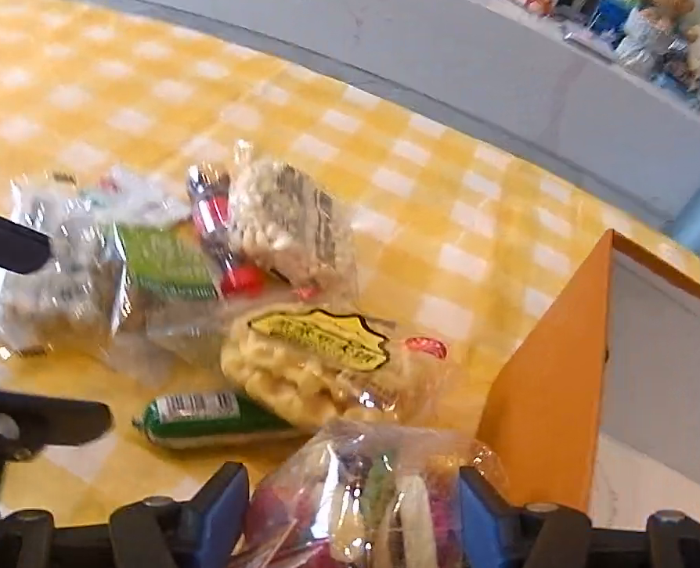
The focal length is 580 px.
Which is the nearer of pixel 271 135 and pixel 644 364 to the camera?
pixel 644 364

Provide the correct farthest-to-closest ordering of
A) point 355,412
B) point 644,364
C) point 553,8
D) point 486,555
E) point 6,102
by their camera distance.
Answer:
point 553,8 → point 6,102 → point 644,364 → point 355,412 → point 486,555

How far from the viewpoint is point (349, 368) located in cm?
22.0

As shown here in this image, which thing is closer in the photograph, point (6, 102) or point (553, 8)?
point (6, 102)

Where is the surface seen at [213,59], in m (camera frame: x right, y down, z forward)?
(-0.121, -0.203, 0.493)

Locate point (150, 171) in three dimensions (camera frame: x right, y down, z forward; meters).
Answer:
(-0.128, -0.074, 0.362)

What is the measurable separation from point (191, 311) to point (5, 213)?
0.153 metres

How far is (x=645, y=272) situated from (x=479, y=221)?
0.194m

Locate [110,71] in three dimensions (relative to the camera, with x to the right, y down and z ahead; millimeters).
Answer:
(-198, -181, 440)

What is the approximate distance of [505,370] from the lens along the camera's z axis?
30.1 cm

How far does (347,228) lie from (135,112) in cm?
19.5

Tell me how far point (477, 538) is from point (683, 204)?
5.358ft

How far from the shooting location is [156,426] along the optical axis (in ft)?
0.735

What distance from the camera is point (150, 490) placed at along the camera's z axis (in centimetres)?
22.2

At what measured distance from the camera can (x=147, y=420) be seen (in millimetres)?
226

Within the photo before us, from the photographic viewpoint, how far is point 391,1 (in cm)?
138.0

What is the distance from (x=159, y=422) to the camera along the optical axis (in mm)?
224

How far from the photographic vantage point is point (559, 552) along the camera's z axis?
0.075 m

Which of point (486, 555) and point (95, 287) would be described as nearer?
point (486, 555)

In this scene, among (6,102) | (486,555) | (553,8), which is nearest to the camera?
(486,555)

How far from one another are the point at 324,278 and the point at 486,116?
132.8 centimetres

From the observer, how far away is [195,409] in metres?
0.229

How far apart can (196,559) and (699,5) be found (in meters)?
1.780
